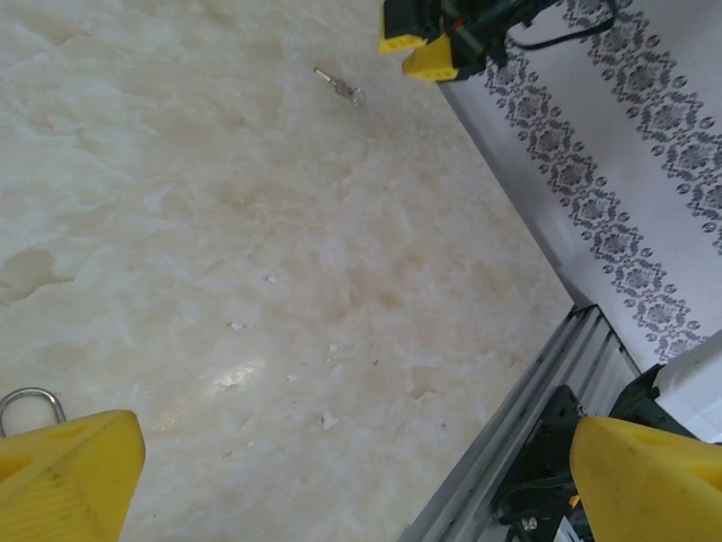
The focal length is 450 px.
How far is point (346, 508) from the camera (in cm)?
30.9
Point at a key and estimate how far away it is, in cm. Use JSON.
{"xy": [354, 95], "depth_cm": 52.3}
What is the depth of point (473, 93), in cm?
69.6
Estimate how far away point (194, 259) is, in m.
0.317
